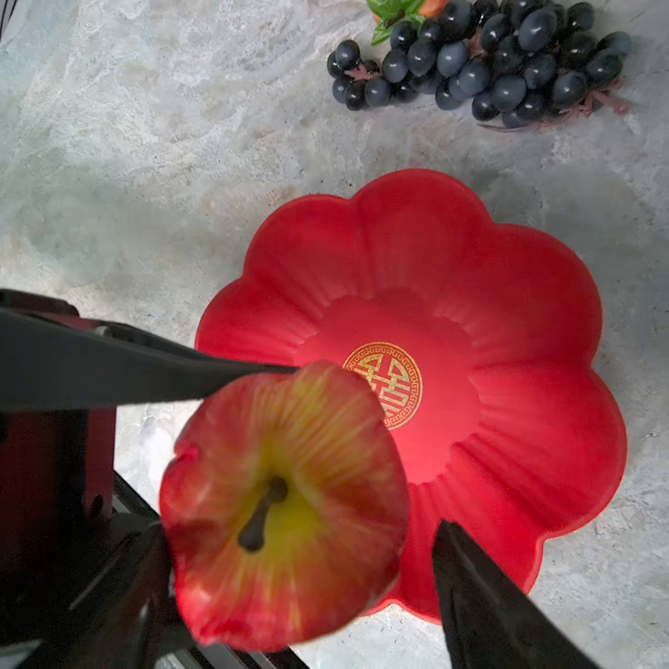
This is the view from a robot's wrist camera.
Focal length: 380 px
Prompt: A robot ignoring depth compares the image sizes of the red apple and the dark round fruit at [509, 89]. Would it overestimate or underestimate the true size of the red apple relative to the dark round fruit at [509, 89]?
Response: overestimate

Prompt: If the photo were cut vertically halfway between the red apple and the dark round fruit at [509, 89], would the red apple be on the right or left piece?
Response: left

Prompt: Suppose the gripper grabbed at its current spot and missed the dark round fruit at [509, 89]; from the camera's view, was the miss to the right or left of the dark round fruit at [509, 89]?
Response: left

Prompt: If a ripple spread out evenly in all directions from the camera, which object would it pass second, the red apple or the dark round fruit at [509, 89]?
Response: the dark round fruit

